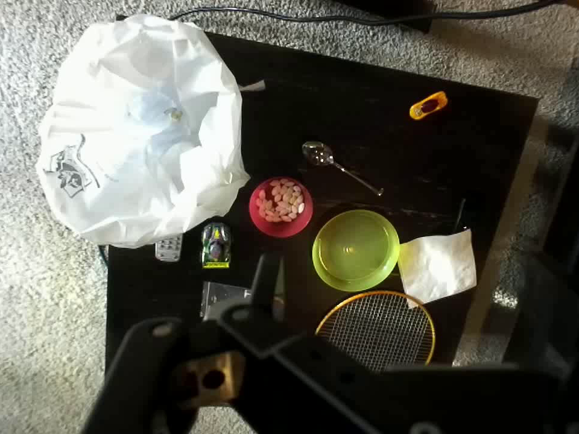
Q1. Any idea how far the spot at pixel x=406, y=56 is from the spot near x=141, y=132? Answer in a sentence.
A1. Measured in 3D, the distance from the spot at pixel x=406, y=56 to the spot near x=141, y=132 is 34.0 inches.

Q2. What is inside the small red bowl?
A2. The small red bowl holds a pile of pale, pinkish-white bean-like pieces.

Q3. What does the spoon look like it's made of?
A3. The spoon looks like it is made of shiny metal.

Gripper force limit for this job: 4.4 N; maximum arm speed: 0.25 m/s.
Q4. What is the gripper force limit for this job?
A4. The gripper force limit for this job is 4.4 N.

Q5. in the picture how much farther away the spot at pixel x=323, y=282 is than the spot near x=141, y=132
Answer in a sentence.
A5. Subtracting the depth of the spot near x=141, y=132 from that of the spot at pixel x=323, y=282 gives 14.3 inches.

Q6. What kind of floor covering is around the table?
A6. The floor around the table is covered with light-coloured carpet.

